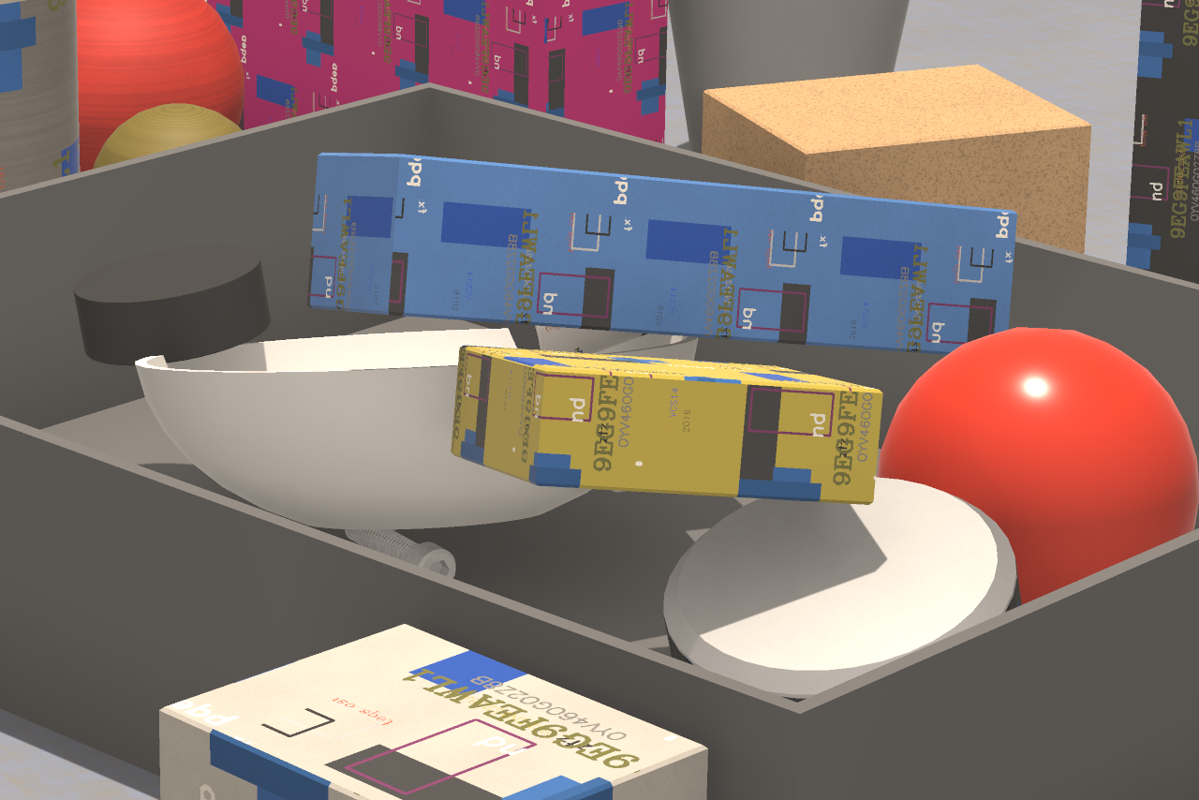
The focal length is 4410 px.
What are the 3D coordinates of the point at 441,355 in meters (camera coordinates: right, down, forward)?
(-0.044, -0.012, 1.234)

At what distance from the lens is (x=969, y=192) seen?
1301 mm

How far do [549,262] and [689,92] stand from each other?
1.426 feet

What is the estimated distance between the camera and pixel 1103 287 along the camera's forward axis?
3.938ft

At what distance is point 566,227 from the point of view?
1.10 metres

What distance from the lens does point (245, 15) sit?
5.152 feet

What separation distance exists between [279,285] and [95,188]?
86 millimetres

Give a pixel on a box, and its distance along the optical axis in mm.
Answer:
(654, 255), 1109 mm

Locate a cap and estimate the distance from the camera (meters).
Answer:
(172, 304), 1.179 meters

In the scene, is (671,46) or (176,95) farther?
(671,46)

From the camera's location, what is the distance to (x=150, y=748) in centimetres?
105.0

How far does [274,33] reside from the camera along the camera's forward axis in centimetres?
156.0

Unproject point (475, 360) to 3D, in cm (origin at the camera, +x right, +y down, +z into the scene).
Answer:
(-3.0, -1.0, 107.6)

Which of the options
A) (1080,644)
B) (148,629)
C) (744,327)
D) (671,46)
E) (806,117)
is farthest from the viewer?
(671,46)

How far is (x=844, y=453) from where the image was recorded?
41.08 inches

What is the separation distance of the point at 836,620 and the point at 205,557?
0.15 meters

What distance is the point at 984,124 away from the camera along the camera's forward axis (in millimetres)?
1307

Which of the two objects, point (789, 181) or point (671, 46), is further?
point (671, 46)

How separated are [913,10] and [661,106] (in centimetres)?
29.8
